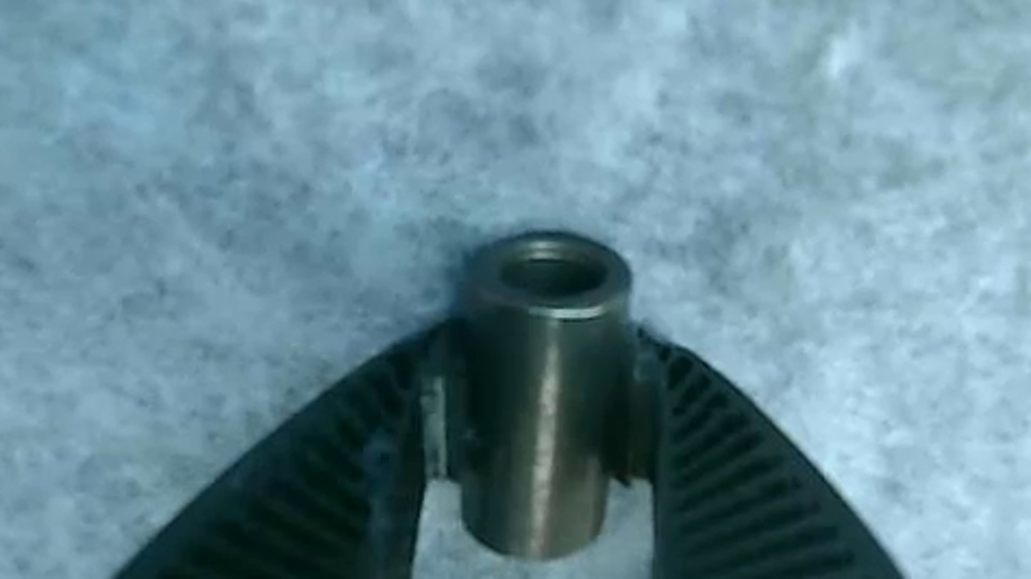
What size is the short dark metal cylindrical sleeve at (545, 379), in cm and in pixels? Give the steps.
Physical size ≈ 3.8 cm
Endpoints: (545, 233), (545, 558)
Apparent size = 558 − 233 = 325 px
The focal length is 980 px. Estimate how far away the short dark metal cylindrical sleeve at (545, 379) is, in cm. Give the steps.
Distance = focal length × physical size / apparent size = 980 × 3.8 / 325 = 11.5 cm
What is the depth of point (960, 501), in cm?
12.5
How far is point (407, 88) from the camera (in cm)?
10.4
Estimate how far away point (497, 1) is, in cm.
9.9
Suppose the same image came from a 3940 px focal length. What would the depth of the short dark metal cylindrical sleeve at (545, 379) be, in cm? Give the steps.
Distance = focal length × physical size / apparent size = 3940 × 3.8 / 325 = 46.1 cm
